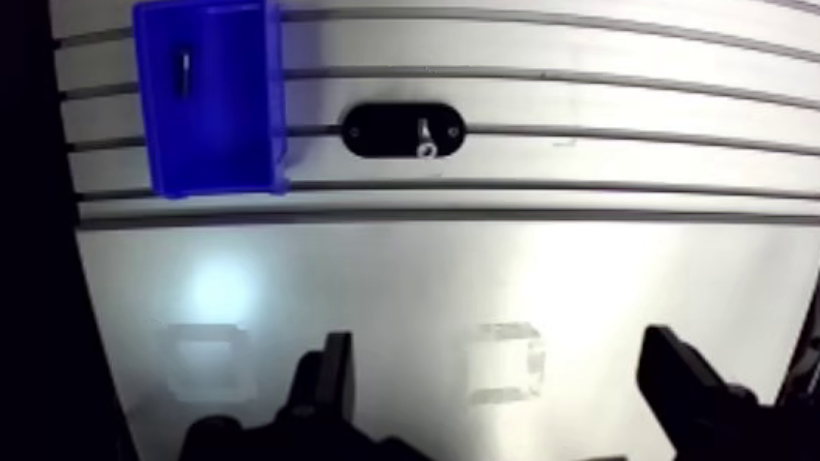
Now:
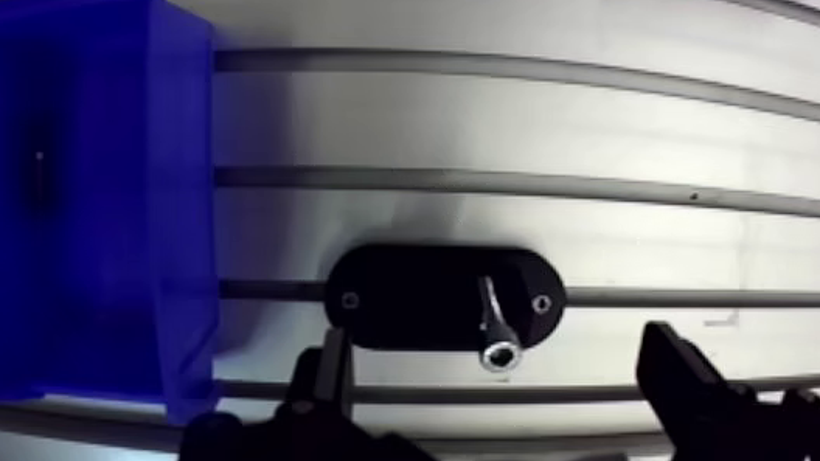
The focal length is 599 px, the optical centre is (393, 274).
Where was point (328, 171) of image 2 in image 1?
[342, 69]
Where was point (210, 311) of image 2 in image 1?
[282, 144]
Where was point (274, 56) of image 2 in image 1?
[311, 13]
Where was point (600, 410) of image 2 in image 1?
[496, 194]
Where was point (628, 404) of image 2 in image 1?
[514, 191]
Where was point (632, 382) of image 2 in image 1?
[513, 178]
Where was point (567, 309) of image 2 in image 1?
[468, 135]
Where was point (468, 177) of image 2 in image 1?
[414, 69]
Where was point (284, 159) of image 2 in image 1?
[318, 64]
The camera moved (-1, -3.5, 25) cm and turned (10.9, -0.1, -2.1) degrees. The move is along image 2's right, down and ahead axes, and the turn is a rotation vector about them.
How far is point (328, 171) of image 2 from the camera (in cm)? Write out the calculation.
Match in image 1: (342, 69)
Lens distortion: too large to triangulate
Estimated depth ≈ 24.9 cm
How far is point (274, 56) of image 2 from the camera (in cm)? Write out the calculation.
Match in image 1: (311, 13)
Lens distortion: too large to triangulate
Estimated depth ≈ 23.5 cm
